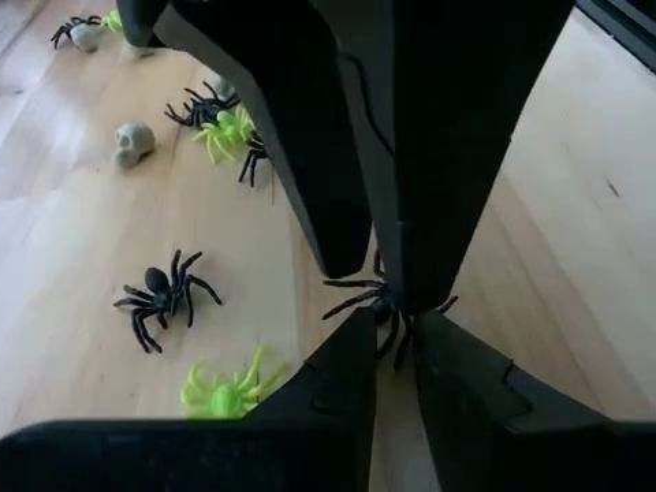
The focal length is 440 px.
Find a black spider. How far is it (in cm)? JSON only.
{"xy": [157, 302], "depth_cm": 12.4}
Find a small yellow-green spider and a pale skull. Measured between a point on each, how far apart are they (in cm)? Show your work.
Small yellow-green spider: pixel (224, 398), depth ~ 10.2 cm
Pale skull: pixel (134, 135), depth ~ 17.1 cm
Offset across the image ~ 9.6 cm
Depth offset = 17.1 - 10.2 = 6.9 cm
Distance = sqrt(offset across the image**2 + depth offset**2) = sqrt(9.6**2 + 6.9**2) = 11.8 cm
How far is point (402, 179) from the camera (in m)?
0.073
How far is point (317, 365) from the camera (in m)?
0.074
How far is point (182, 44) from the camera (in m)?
0.110
